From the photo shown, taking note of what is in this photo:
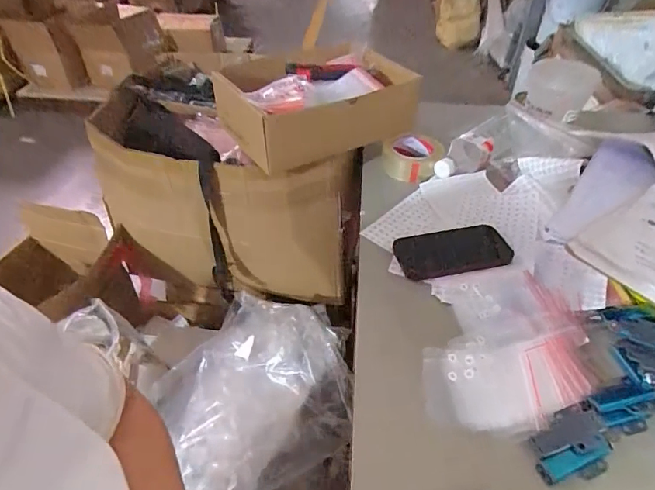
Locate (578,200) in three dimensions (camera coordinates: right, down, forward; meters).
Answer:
(0.336, -0.060, 0.591)

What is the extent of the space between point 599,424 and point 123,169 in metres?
0.844

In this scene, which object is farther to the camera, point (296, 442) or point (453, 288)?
point (296, 442)

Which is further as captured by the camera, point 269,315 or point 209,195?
point 269,315

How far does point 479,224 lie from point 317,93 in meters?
0.326

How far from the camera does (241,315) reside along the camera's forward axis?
96.2 centimetres

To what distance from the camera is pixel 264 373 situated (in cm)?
84.7

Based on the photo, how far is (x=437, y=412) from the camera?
48.2 centimetres

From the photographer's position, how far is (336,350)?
2.975 feet

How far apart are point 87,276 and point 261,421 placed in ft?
2.066

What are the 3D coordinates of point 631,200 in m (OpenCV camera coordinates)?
(0.405, -0.060, 0.589)

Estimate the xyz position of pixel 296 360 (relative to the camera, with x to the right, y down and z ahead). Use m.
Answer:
(-0.062, 0.234, 0.896)

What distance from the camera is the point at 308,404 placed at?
82.2cm

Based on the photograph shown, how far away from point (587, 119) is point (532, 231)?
59.8 centimetres

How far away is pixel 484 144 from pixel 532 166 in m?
0.105

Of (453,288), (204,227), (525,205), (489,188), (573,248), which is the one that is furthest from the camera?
(204,227)

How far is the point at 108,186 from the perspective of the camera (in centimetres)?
90.4

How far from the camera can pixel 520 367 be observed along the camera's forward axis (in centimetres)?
50.1

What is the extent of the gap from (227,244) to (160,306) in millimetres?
365

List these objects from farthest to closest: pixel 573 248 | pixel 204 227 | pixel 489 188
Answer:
pixel 204 227 → pixel 489 188 → pixel 573 248

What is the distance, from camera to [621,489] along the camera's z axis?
422 millimetres

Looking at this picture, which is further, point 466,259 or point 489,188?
point 489,188

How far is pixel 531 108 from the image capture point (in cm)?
79.4
